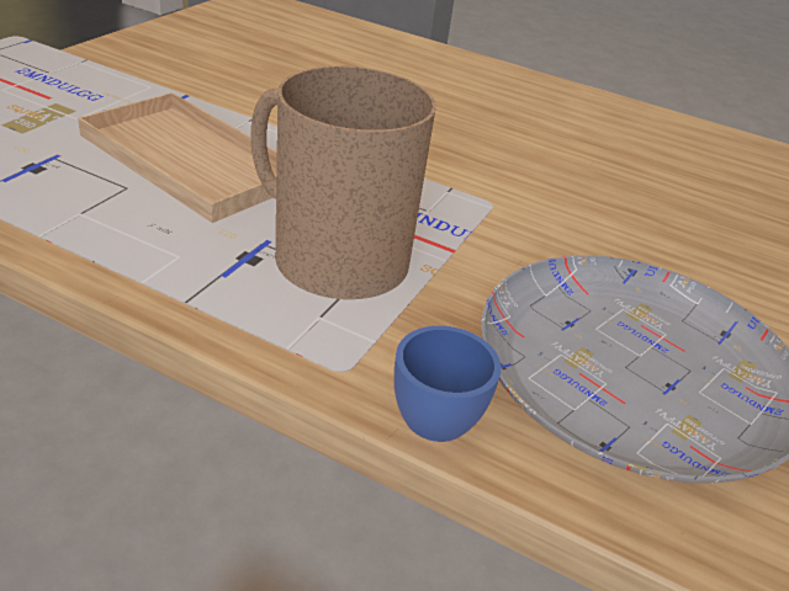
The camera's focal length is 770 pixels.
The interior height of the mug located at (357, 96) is 0.11 meters.
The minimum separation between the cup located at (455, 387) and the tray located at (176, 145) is 0.19 meters.
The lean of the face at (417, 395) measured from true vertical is 1 deg.
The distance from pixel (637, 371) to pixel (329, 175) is 0.20 meters.
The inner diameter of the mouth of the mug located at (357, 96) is 0.08 meters.
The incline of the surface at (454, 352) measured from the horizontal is 85 deg.
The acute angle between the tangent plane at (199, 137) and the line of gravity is 90 deg.
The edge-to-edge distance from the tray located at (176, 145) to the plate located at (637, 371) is 0.18 meters.
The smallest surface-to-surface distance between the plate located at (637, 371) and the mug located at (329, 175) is 0.06 meters.
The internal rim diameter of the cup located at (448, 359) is 0.04 meters.
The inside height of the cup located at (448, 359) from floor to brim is 0.04 meters.
